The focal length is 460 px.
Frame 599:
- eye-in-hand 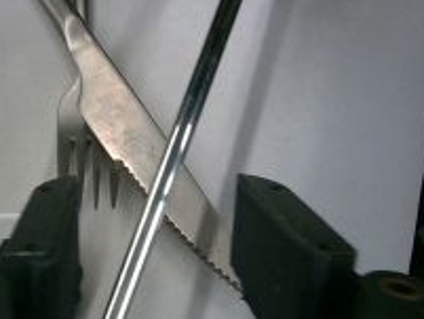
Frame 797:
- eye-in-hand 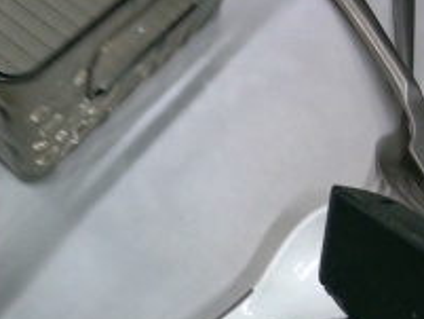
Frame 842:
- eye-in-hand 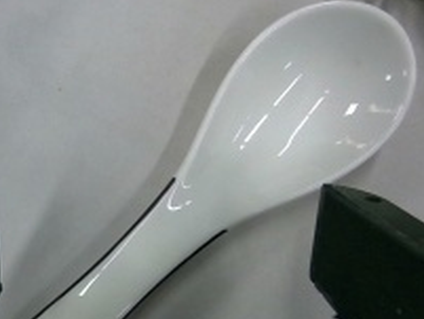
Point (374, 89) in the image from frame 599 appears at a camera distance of 198 millimetres.
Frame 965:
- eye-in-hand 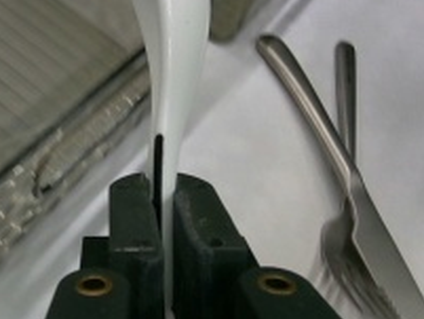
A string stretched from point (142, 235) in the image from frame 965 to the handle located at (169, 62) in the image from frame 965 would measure 35 millimetres.
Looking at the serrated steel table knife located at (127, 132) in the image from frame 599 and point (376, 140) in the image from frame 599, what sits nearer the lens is the serrated steel table knife located at (127, 132) in the image from frame 599.
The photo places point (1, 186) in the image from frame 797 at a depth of 186 millimetres.
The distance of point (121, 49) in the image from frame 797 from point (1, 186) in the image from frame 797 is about 79 millimetres.
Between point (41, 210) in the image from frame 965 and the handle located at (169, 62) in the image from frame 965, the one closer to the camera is the handle located at (169, 62) in the image from frame 965.
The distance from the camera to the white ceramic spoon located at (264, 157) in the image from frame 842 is 128 millimetres.
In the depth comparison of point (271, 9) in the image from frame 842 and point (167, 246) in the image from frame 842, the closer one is point (167, 246) in the image from frame 842.
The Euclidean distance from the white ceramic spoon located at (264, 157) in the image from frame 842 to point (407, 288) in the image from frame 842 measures 56 millimetres.
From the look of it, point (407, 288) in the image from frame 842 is 79 millimetres from the camera.
